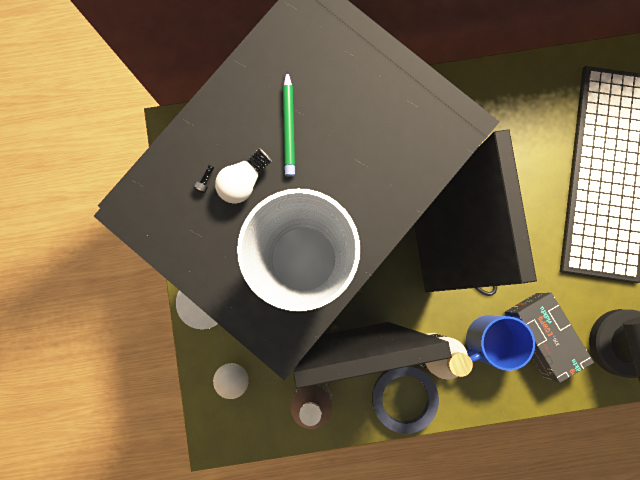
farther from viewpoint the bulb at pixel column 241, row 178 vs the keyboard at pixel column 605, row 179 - The keyboard
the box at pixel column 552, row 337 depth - 38.4 inches
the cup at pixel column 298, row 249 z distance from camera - 21.1 inches
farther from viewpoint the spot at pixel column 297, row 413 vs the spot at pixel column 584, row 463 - The spot at pixel column 584, row 463
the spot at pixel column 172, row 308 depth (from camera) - 41.8 inches
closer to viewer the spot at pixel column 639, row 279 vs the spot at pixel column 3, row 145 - The spot at pixel column 639, row 279
